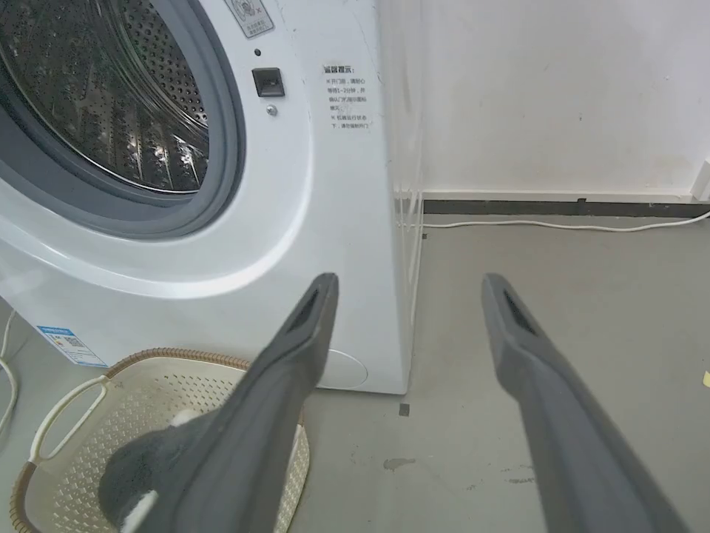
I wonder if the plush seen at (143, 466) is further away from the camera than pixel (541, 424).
yes
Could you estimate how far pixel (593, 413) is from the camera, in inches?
About 2.5 in.
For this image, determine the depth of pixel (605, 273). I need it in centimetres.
It's roughly 71.6 cm from the lens.
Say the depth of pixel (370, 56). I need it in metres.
Maybe 0.254 m.
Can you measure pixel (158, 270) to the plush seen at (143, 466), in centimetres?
I get 23.7 cm.
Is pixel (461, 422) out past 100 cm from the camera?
no
